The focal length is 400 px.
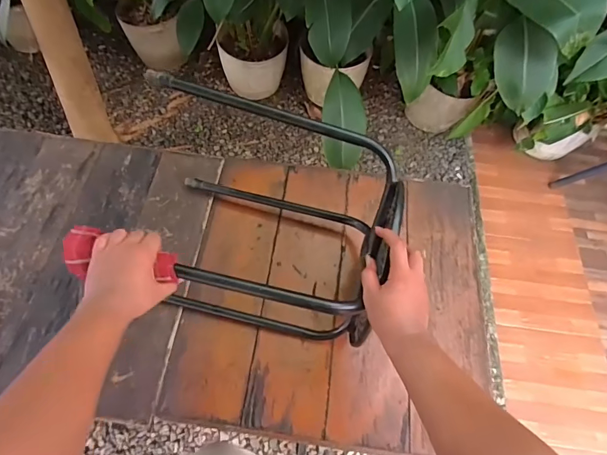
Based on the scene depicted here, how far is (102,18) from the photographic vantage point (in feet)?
6.500

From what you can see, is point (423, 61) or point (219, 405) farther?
point (423, 61)

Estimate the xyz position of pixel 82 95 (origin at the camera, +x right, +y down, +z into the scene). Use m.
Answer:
(-0.814, -0.485, 1.443)

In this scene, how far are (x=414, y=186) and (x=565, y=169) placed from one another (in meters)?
1.502

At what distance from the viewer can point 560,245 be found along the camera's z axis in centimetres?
174.3

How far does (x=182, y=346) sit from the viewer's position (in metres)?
0.744

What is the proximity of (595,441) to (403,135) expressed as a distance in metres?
1.425

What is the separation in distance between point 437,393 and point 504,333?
1.324 metres

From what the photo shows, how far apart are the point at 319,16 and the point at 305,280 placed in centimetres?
88.5

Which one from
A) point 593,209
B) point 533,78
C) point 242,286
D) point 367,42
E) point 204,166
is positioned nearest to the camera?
point 242,286

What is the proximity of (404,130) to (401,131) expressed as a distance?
17mm

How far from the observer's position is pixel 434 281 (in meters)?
0.841

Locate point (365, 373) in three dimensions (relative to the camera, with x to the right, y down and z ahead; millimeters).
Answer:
(113, 266, 733)

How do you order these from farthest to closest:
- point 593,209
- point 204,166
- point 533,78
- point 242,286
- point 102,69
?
point 102,69, point 593,209, point 533,78, point 204,166, point 242,286

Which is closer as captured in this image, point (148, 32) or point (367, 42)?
point (367, 42)

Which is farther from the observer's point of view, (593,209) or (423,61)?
(593,209)

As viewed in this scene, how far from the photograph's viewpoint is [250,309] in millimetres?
784

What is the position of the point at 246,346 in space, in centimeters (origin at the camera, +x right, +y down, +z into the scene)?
(-10.8, 22.3, 74.9)

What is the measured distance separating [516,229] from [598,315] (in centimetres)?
43.5

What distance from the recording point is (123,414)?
2.233ft

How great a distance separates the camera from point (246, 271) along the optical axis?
2.695 ft

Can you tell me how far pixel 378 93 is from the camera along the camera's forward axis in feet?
6.986

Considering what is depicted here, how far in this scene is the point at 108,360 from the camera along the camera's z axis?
1.277 feet
